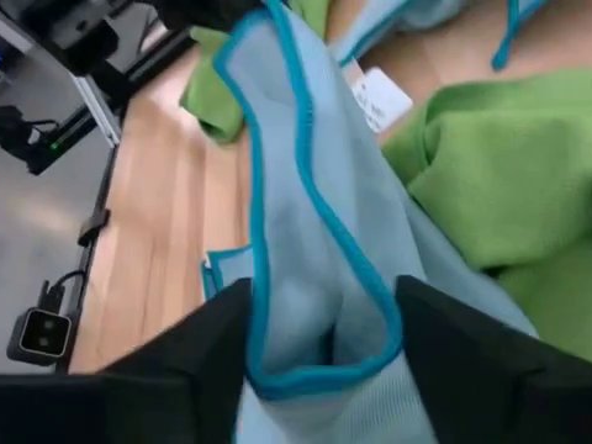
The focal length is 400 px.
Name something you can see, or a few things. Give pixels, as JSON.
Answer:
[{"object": "hemmed cloth", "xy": [318, 333]}]

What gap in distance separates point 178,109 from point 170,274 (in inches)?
10.30

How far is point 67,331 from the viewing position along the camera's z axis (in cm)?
40.0

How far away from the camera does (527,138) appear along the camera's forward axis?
172 mm

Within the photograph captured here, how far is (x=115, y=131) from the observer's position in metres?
0.60

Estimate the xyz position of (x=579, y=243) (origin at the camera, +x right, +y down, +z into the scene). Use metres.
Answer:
(0.117, 0.009, 0.168)

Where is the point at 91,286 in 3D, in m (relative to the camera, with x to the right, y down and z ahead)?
(-0.231, 0.073, 0.441)

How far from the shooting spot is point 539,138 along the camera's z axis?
0.552 feet

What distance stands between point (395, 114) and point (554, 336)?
185 mm

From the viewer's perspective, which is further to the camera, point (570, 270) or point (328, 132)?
point (570, 270)

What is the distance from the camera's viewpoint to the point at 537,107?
208 millimetres

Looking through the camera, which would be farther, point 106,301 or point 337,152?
point 106,301

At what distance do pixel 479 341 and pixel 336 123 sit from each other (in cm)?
10.0

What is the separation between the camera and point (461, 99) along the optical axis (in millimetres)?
240

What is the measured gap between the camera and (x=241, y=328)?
3.42 inches

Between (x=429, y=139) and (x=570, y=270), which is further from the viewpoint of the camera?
(x=429, y=139)

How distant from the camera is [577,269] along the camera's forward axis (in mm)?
168

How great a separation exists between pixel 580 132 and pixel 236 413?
160 millimetres
